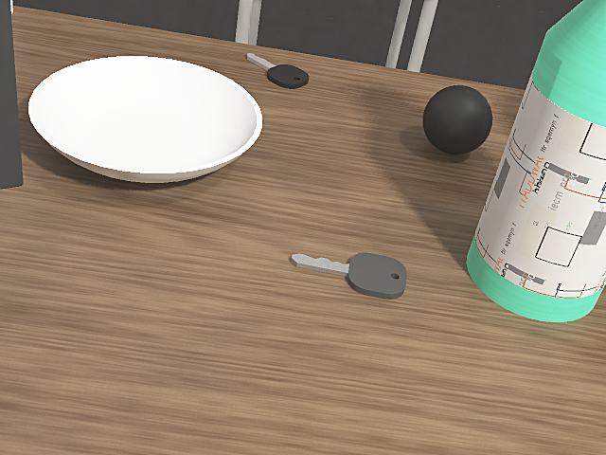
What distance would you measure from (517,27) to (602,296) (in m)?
2.581

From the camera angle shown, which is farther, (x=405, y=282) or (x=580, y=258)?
(x=405, y=282)

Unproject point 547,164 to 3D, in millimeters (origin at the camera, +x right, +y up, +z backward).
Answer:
(100, 26, -328)

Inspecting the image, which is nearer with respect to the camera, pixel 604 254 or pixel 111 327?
pixel 111 327

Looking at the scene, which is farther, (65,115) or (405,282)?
(65,115)

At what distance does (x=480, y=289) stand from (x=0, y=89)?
0.799ft

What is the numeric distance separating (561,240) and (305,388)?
4.93 inches

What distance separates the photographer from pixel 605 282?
1.206 feet

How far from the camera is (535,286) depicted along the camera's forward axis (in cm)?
35.7

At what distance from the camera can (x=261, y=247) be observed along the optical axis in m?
0.379

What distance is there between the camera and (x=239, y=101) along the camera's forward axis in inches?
17.56

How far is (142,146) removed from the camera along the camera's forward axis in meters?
0.424

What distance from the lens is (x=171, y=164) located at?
415 millimetres

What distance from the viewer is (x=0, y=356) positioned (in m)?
0.304

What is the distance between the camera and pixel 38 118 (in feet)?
1.300

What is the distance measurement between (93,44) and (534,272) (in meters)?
0.318

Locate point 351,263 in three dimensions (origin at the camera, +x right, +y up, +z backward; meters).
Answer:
(0.023, -0.017, -0.374)
